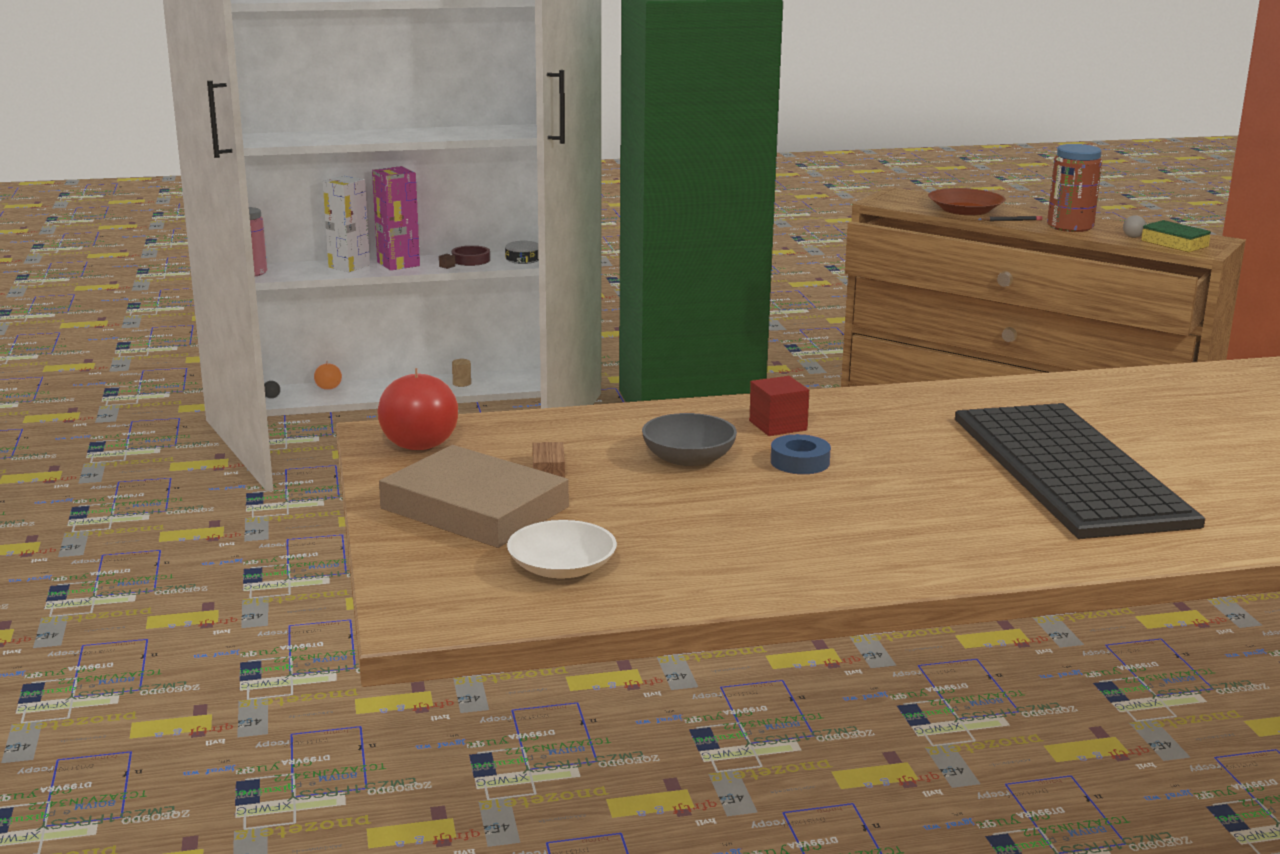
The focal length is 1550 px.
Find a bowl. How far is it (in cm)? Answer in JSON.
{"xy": [689, 438], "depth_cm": 165.1}
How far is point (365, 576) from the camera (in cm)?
137.2
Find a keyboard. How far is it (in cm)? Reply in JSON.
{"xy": [1078, 472], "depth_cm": 155.7}
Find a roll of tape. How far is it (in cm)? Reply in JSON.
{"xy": [800, 454], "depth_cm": 158.6}
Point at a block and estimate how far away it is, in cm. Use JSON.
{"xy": [549, 457], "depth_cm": 157.3}
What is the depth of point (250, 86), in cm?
346.5
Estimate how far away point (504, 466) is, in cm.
152.2
